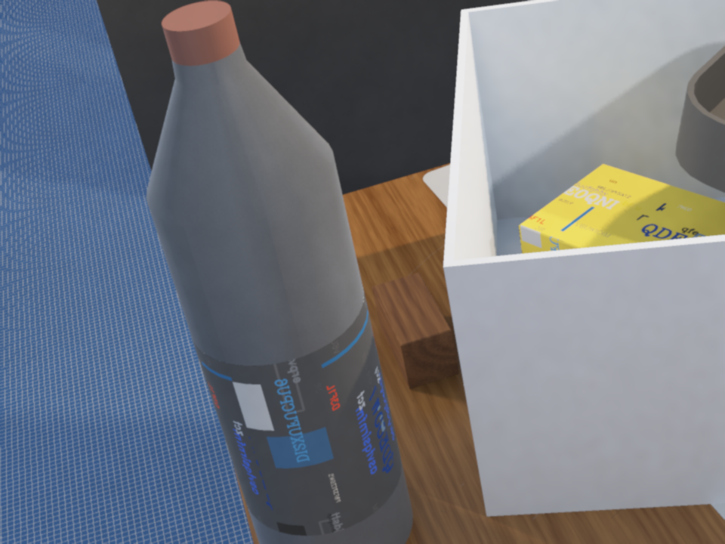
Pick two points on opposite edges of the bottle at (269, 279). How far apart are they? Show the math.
Physical size ≈ 8.5 cm
Opposite edges: (179, 300), (356, 260)
Apparent size = √((356 − 179)² + (300 − 260)²) = 181 px
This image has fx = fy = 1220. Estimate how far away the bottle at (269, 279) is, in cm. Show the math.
Distance from the camera = focal length × physical size / apparent size = 1220 × 8.5 / 181 = 57.3 cm
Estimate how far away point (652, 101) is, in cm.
84.2
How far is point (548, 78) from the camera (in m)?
0.839
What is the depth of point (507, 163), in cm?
88.2
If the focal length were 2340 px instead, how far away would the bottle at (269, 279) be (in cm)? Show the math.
Distance from the camera = focal length × physical size / apparent size = 2340 × 8.5 / 181 = 109.9 cm
